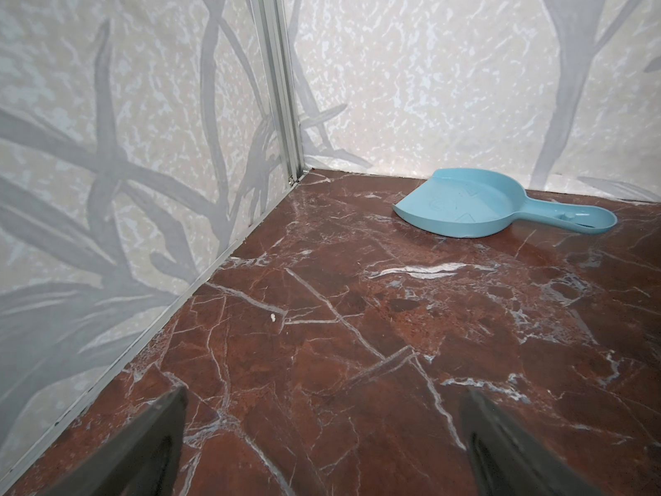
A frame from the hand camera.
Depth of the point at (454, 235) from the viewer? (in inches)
12.5in
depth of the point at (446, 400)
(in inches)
7.7in
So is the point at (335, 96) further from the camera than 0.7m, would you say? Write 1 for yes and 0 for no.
0
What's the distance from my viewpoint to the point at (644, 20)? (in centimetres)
29.6cm
